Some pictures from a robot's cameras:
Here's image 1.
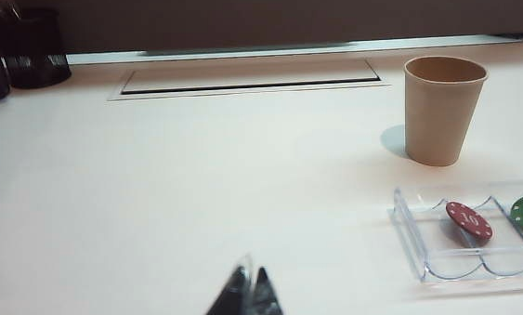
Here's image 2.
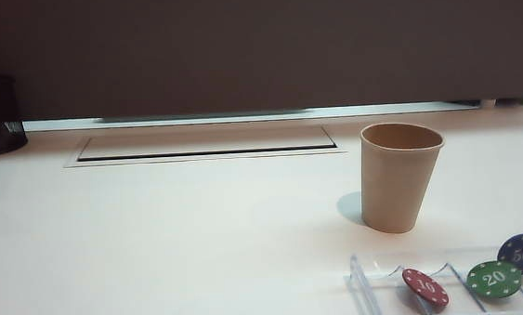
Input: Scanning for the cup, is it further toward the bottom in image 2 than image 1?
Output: yes
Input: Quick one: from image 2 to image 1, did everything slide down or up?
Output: up
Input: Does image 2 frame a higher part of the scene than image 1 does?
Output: yes
